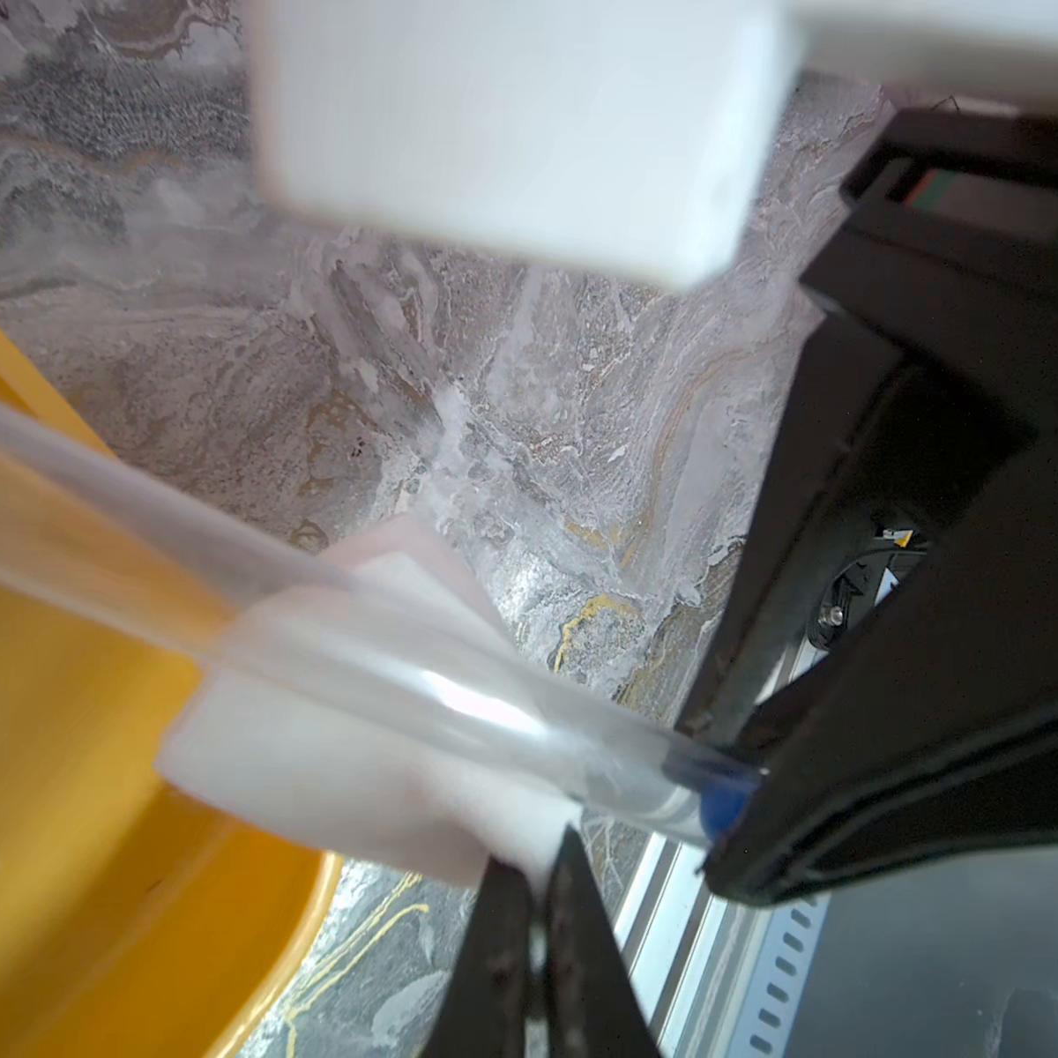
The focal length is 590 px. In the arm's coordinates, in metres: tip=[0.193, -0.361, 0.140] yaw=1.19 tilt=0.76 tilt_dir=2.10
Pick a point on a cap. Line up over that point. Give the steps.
Cap: at (720, 806)
Where the gripper would land: (356, 714)
Offset right in the image ≈ 0.027 m
Offset up in the image ≈ 0.006 m, after correcting for the viewing angle (in raw pixels, the point is below the landing spot)
Image right, in the arm's axes = (cos(yaw), sin(yaw)) = (cos(1.19), sin(1.19)) = (0.372, 0.928)
Image up, in the arm's axes = (-sin(yaw), cos(yaw)) = (-0.928, 0.372)
Move = offset right * image right + offset up * image up = 0.027 * (0.372, 0.928) + 0.006 * (-0.928, 0.372) = (0.004, 0.027) m
Target = tip + move = (0.193, -0.361) + (0.004, 0.027) = (0.197, -0.334) m
Length of the move = sqrt(0.004^2 + 0.027^2) = 0.027 m
Lined up before moving (within 0.02 m)? 0.027 >= 0.02, so no
